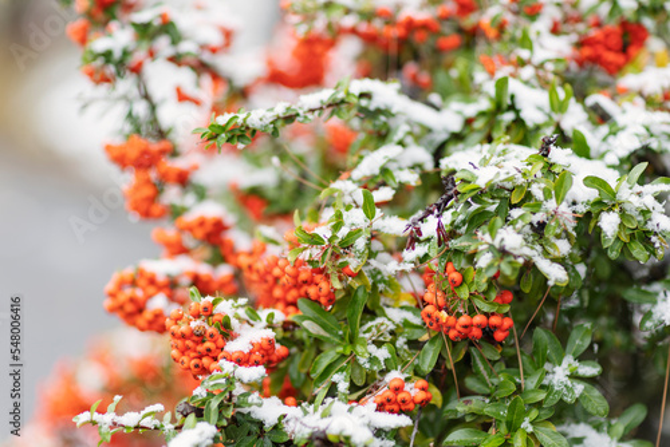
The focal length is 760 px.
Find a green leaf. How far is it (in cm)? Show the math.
Position in the image: (355, 311)
Edge pixels: (351, 341), (361, 285)
Span in pixels = sqrt((361 - 351)^2 + (341 - 285)^2) = 57 px
True span: about 3.0 cm
Distance = focal length * true span / span in pixels = 760 * 3.0 / 57 = 40.0 cm
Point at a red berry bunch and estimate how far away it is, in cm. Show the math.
Position in the image: (162, 289)
Edge pixels: (103, 304), (232, 272)
Span in pixels = sqrt((232 - 103)^2 + (304 - 272)^2) = 133 px
True span: about 8.1 cm
Distance = focal length * true span / span in pixels = 760 * 8.1 / 133 = 46.3 cm
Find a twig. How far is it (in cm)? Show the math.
Position in the image: (517, 353)
Edge pixels: (511, 309), (523, 390)
Span in pixels = sqrt((523 - 511)^2 + (390 - 309)^2) = 82 px
True span: about 4.2 cm
Distance = focal length * true span / span in pixels = 760 * 4.2 / 82 = 38.9 cm
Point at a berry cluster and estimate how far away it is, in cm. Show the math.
Position in the image: (213, 341)
Edge pixels: (165, 327), (283, 359)
Span in pixels = sqrt((283 - 165)^2 + (359 - 327)^2) = 122 px
True span: about 6.1 cm
Distance = focal length * true span / span in pixels = 760 * 6.1 / 122 = 38.0 cm
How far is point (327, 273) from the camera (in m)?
0.397
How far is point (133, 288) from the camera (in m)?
0.461
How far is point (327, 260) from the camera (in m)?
0.387
